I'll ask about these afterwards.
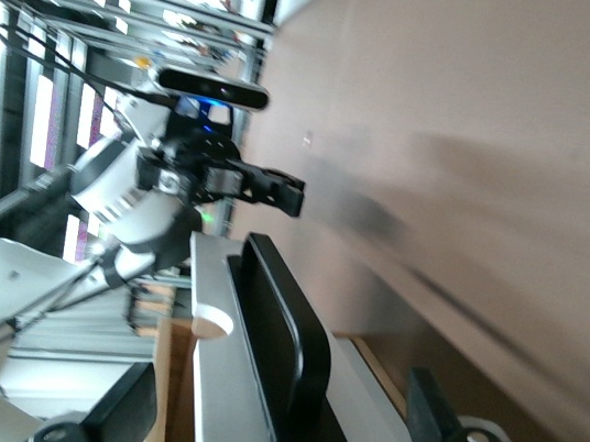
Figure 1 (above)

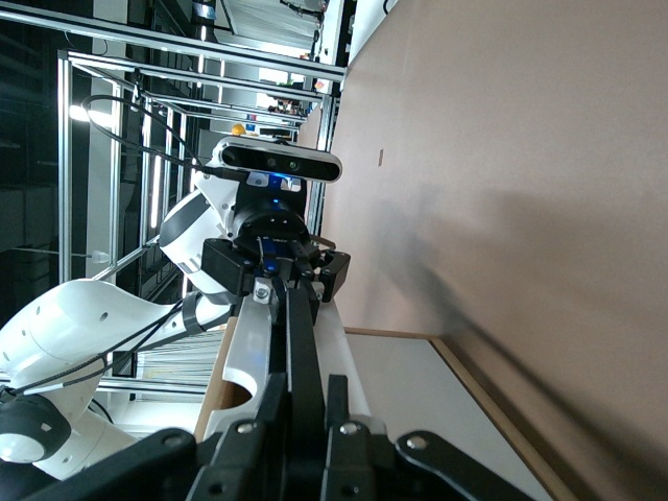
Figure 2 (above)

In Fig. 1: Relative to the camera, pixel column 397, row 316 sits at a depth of thirty-nine centimetres.
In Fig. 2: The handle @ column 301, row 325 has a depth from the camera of nineteen centimetres.
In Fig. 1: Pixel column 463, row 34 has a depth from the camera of thirty-six centimetres.
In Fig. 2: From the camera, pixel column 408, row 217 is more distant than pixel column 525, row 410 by twenty-seven centimetres.
